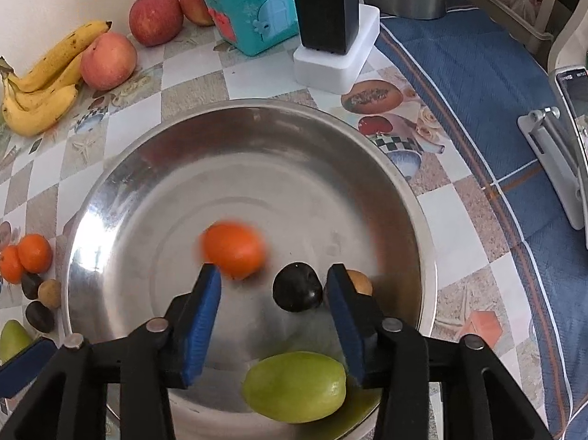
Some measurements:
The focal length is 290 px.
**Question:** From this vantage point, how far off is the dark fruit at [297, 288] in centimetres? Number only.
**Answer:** 14.3

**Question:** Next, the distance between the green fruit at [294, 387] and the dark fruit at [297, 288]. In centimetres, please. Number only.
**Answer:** 5.2

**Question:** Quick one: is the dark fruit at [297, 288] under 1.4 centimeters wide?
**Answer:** no

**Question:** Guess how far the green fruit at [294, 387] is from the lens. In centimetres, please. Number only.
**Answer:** 10.8

